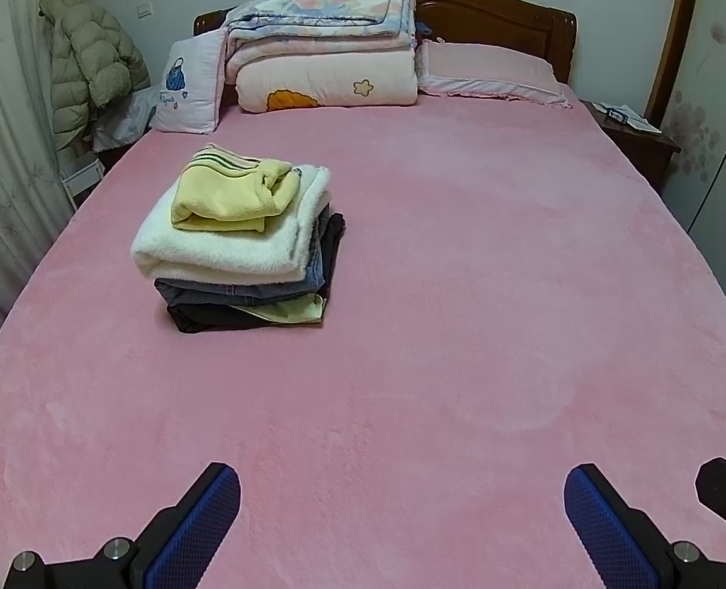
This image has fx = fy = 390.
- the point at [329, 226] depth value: 0.681 metres.
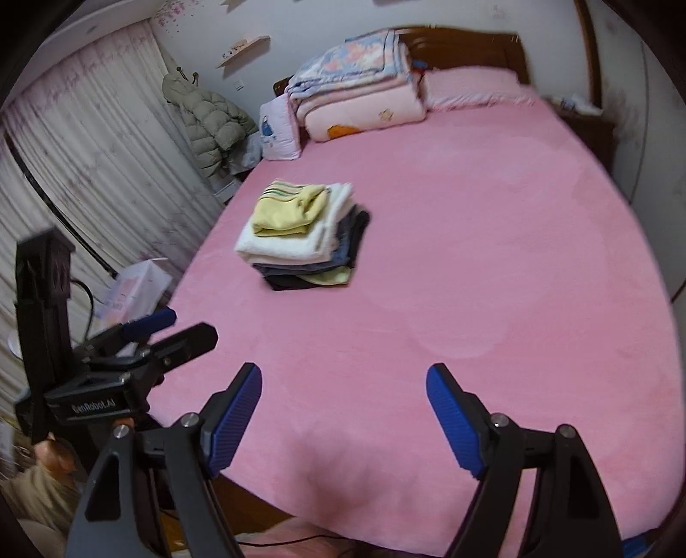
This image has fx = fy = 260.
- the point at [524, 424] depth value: 0.311 metres.
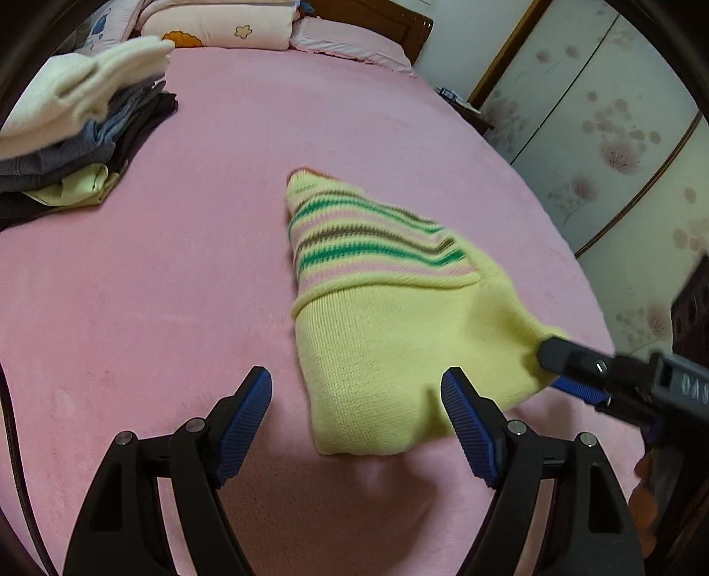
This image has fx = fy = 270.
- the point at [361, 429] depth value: 0.117 metres.
